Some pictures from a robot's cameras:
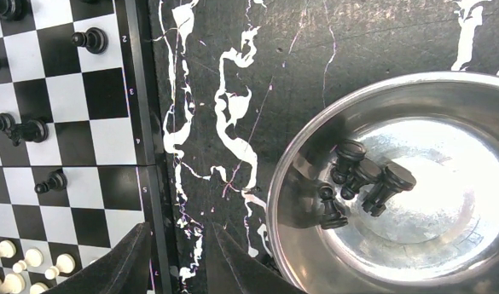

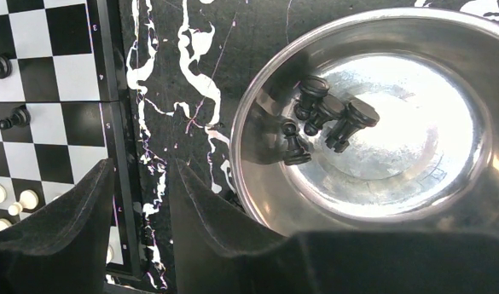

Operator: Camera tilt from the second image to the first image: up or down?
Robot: up
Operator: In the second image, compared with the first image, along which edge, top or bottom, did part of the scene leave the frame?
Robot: top
